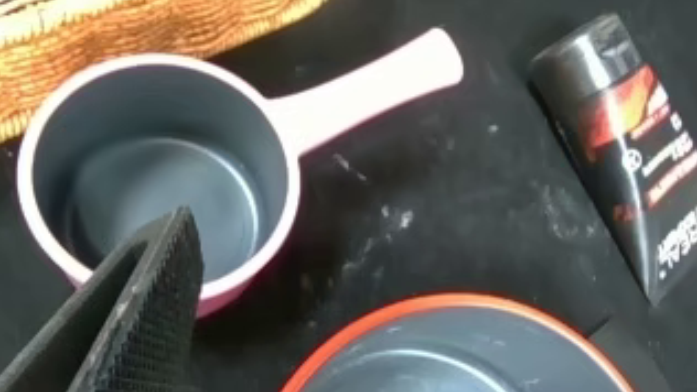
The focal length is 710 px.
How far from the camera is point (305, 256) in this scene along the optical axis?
0.29 metres

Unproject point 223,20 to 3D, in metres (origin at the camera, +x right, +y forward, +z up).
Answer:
(-0.049, 0.299, 0.070)

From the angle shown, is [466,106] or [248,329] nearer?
[248,329]

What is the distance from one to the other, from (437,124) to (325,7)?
0.08 meters

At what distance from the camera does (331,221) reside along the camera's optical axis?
0.30 meters

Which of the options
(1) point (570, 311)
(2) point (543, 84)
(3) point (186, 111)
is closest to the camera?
(3) point (186, 111)

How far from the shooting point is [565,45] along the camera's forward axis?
32.2 cm

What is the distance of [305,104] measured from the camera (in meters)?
0.26

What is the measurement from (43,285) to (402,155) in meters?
0.16

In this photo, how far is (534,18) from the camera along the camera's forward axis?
373 millimetres

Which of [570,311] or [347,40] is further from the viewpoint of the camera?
[347,40]

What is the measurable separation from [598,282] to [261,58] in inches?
7.30

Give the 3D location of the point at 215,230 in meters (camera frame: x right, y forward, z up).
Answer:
(-0.052, 0.289, -0.014)

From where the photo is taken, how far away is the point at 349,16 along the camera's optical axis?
34.5 cm

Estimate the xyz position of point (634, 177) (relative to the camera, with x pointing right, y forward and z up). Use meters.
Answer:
(0.131, 0.318, 0.009)

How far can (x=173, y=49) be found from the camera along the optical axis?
0.30 metres

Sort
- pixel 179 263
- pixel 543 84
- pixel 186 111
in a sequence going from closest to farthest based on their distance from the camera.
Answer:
pixel 179 263 < pixel 186 111 < pixel 543 84

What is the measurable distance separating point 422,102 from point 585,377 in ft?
0.49

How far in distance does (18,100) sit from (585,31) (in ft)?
0.77

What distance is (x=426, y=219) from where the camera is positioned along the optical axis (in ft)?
1.03

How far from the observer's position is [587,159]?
0.33 meters

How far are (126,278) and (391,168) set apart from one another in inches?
8.66

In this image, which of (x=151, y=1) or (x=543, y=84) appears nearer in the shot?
(x=151, y=1)
